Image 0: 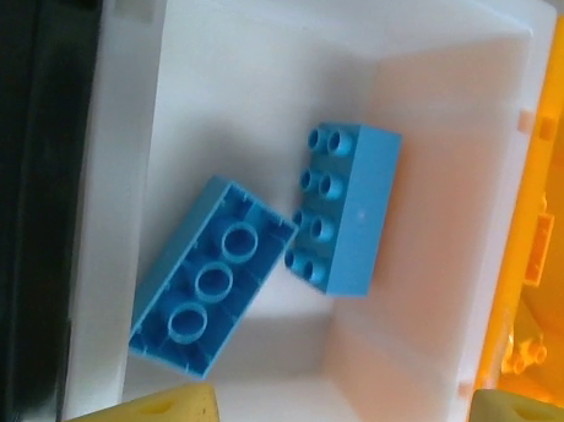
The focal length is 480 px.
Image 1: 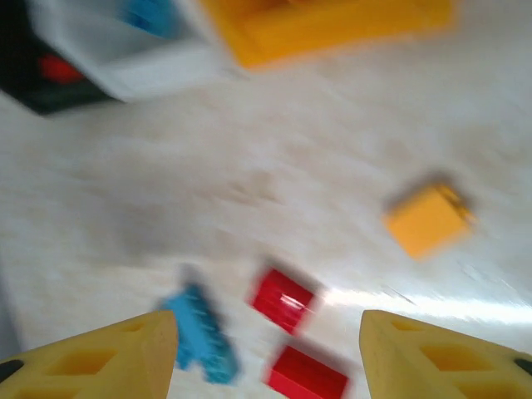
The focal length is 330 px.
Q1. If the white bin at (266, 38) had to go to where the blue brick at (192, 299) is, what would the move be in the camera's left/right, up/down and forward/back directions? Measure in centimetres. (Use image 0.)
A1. 2.3 centimeters to the left, 9.3 centimeters down, 1.1 centimeters back.

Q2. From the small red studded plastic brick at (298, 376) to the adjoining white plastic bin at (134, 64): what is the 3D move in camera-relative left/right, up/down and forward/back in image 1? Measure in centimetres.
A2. 12.0 centimeters to the left, 23.7 centimeters up, 2.4 centimeters back.

